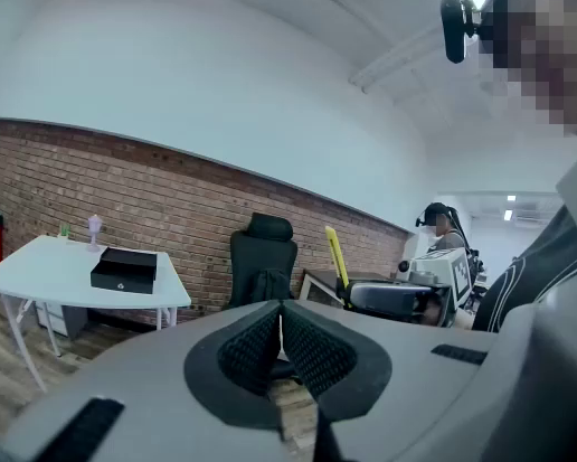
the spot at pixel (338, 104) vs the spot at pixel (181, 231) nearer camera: the spot at pixel (181, 231)
